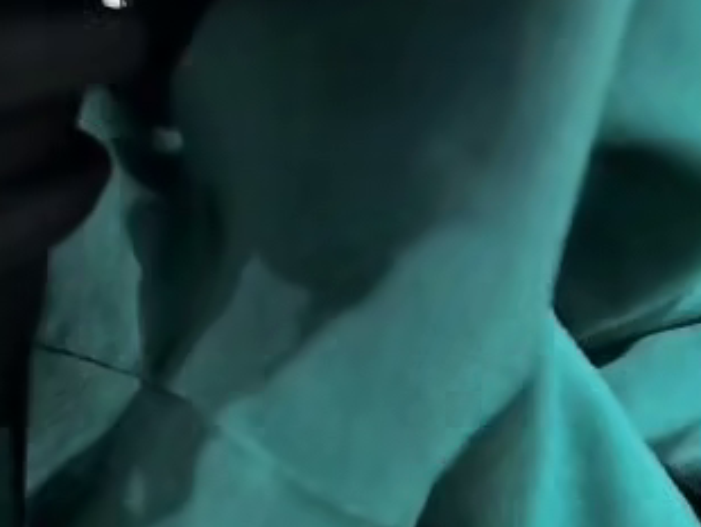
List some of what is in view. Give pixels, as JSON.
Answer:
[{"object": "teal garment", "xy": [604, 455]}]

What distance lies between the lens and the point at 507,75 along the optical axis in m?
0.085

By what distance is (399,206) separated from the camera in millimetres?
80

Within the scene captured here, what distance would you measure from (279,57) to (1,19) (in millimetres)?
32

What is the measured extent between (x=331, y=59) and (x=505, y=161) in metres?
0.022

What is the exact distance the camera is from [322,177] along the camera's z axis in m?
0.077

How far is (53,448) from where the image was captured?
0.080 m

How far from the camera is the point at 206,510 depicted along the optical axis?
0.075 metres

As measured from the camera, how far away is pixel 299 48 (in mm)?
82

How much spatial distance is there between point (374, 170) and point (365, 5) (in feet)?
0.068

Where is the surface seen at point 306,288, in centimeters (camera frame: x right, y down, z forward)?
(-0.5, 0.3, 7.6)

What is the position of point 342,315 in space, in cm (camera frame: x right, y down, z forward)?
(-0.1, 0.6, 7.8)

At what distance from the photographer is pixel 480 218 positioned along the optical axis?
8.4cm

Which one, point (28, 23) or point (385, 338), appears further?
point (385, 338)

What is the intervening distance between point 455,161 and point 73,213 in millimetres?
42

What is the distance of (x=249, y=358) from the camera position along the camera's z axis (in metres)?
0.074
